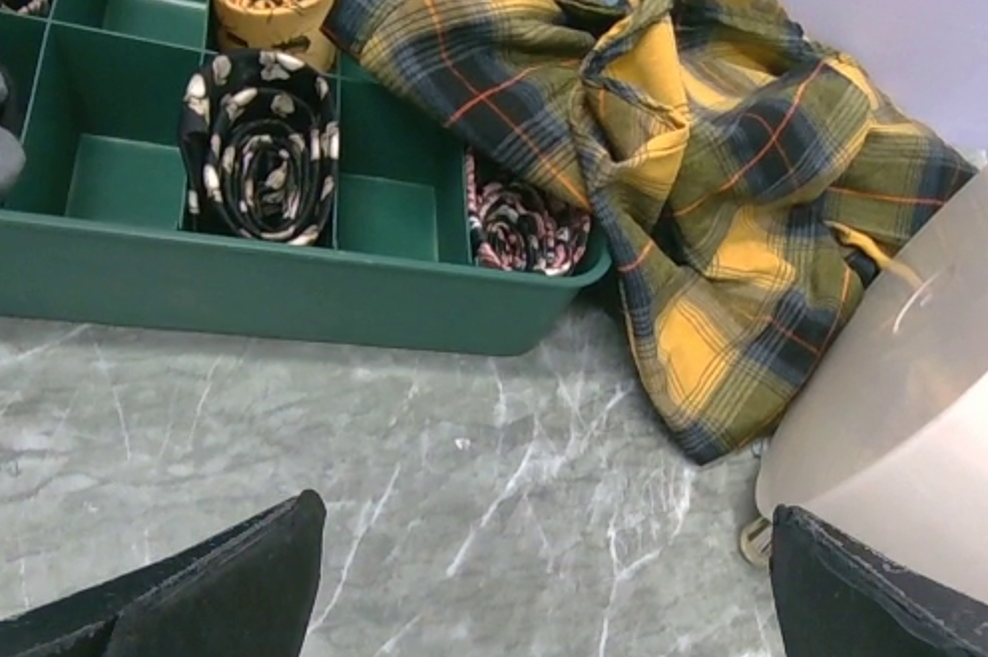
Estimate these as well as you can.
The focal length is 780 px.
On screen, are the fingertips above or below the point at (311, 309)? below
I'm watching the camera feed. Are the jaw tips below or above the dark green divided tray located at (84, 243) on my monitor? below
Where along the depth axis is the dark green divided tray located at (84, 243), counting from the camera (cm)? 28.6
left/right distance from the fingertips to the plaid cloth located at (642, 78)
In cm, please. 3.4 right
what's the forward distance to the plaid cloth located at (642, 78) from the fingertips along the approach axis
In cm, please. 27.6
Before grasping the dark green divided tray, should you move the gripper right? no
